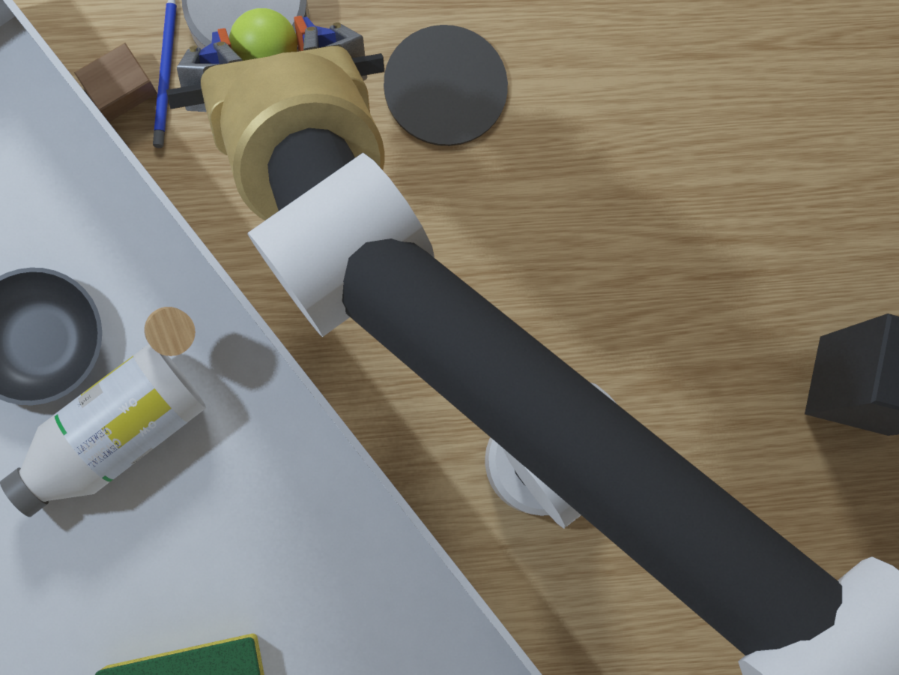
As for the point at x=184, y=406 and the point at x=410, y=214, the farther away is the point at x=184, y=406.
The distance from the camera to the cylinder at x=169, y=331 is 68.0cm.
The depth of the pen at x=165, y=74 is 77.1cm.
The 3D distance between the coaster at x=445, y=85 and the cylinder at x=169, y=331 comes to 26.7cm.
Seen from the camera, the bowl at x=45, y=335 lies at a depth of 74.1cm.
